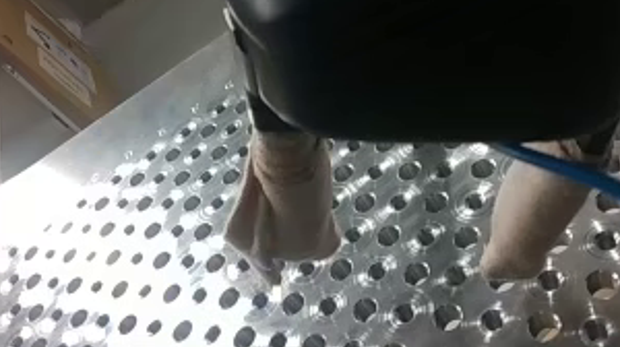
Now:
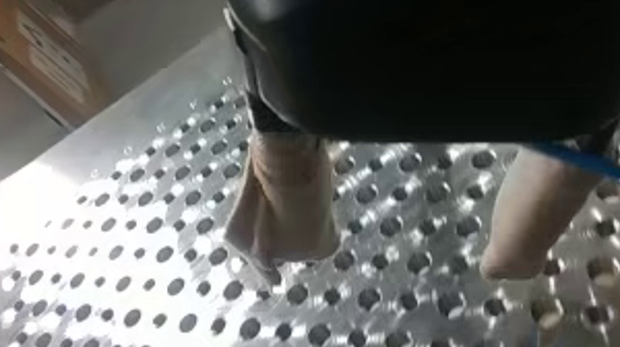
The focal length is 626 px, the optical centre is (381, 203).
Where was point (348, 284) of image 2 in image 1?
[344, 293]
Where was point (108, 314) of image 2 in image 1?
[103, 320]
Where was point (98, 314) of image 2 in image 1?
[93, 320]
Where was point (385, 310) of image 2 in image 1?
[381, 322]
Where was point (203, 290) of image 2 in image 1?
[199, 297]
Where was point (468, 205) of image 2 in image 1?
[466, 214]
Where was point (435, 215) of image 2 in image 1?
[433, 224]
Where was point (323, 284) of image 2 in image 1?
[319, 293]
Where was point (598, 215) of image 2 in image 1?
[598, 227]
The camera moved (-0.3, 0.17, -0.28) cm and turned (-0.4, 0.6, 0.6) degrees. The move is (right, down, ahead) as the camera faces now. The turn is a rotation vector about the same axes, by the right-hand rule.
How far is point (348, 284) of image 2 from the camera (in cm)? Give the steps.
Same point in image 1: (344, 293)
Lens distortion: small
Without the rotation = (344, 293) rotated by (0.4, -0.6, -0.6) degrees = (338, 289)
Parallax in x = 338 - 348 = -10 px
Pixels from centre = 338 - 381 = -43 px
Depth = (focal length * move right - pixels from centre * move ahead) / parallax = (626 * (-0.3) - (-43) * (-0.28)) / (-10) = (-187.8 - 12.04) / (-10) = -199.84 / (-10) = 20.0 cm
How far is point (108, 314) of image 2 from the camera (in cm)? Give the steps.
Same point in image 1: (103, 320)
Lens distortion: small
Without the rotation = (103, 320) rotated by (0.4, -0.6, -0.6) degrees = (97, 319)
Parallax in x = 97 - 108 = -11 px
Pixels from centre = 97 - 381 = -284 px
Depth = (focal length * move right - pixels from centre * move ahead) / parallax = (626 * (-0.3) - (-284) * (-0.28)) / (-11) = (-187.8 - 79.52) / (-11) = -267.32 / (-11) = 24.3 cm
